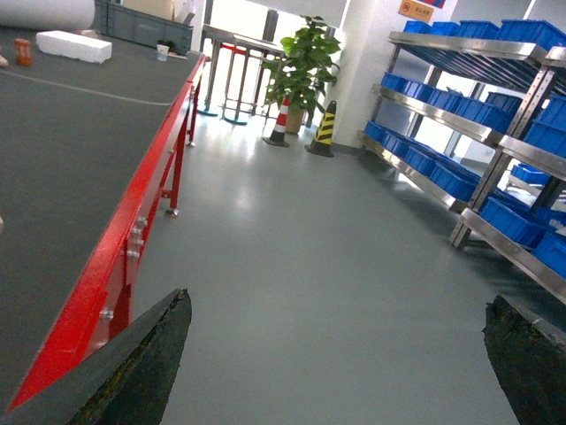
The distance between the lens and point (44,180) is 63.7 centimeters.
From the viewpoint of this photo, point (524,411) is 8.3 centimeters away.
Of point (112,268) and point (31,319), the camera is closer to point (31,319).
